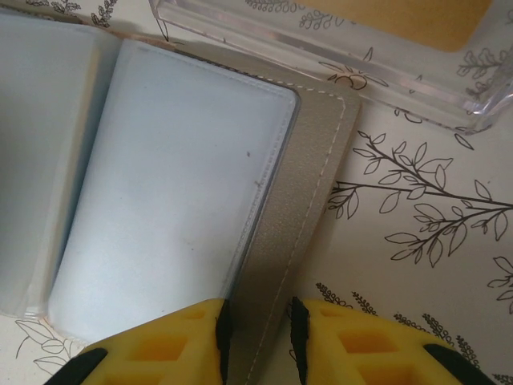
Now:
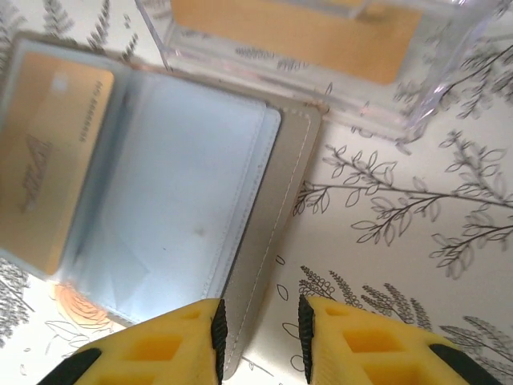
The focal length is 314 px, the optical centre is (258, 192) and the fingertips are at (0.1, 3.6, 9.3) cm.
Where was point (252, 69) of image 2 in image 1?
[266, 26]
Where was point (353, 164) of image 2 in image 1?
[394, 158]
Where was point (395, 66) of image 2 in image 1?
[467, 27]
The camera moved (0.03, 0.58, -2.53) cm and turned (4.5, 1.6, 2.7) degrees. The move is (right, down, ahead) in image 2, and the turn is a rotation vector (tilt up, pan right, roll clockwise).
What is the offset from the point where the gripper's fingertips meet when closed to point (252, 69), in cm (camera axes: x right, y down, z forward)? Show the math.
Match in image 1: (266, 26)
Lens distortion: small
Without the rotation = (266, 26) rotated by (-4.5, -1.6, -2.7) degrees = (250, 56)
Parallax in y = 56 − 69 = -13 px
Pixels from centre = 56 − 192 = -136 px
Depth = (focal length × move down − pixels from centre × move ahead) ÷ parallax = (314 × 0.58 − (-136) × (-2.53)) ÷ (-13) = (182.12 − 344.08) ÷ (-13) = -161.96 ÷ (-13) = 12.5 cm
Right of the camera = (x − centre x) × depth ÷ focal length = (252 − 258) × 12.5 ÷ 314 = -0.2 cm
Down from the camera = (y − centre y) × depth ÷ focal length = (69 − 192) × 12.5 ÷ 314 = -4.9 cm
From the fingertips = (right, down, depth) − fingertips = (-0.2, -4.9, 12.5) − (0.1, 3.6, 9.3) = (-0.3, -8.5, 3.2) cm
Between the fingers? no
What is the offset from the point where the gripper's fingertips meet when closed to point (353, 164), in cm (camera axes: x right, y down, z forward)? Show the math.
Match in image 1: (394, 158)
Lens distortion: small
Without the rotation = (394, 158) rotated by (-4.5, -1.6, -2.7) degrees = (382, 177)
Parallax in x = 382 − 353 = 29 px
Pixels from centre = 382 − 258 = 124 px
Depth = (focal length × move right − pixels from centre × move ahead) ÷ parallax = (314 × 0.03 − 124 × (-2.53)) ÷ 29 = (9.42 − (-313.72)) ÷ 29 = 323.14 ÷ 29 = 11.1 cm
Right of the camera = (x − centre x) × depth ÷ focal length = (353 − 258) × 11.1 ÷ 314 = 3.4 cm
Down from the camera = (y − centre y) × depth ÷ focal length = (164 − 192) × 11.1 ÷ 314 = -1.0 cm
From the fingertips = (right, down, depth) − fingertips = (3.4, -1.0, 11.1) − (0.1, 3.6, 9.3) = (3.3, -4.6, 1.8) cm
Between the fingers? no
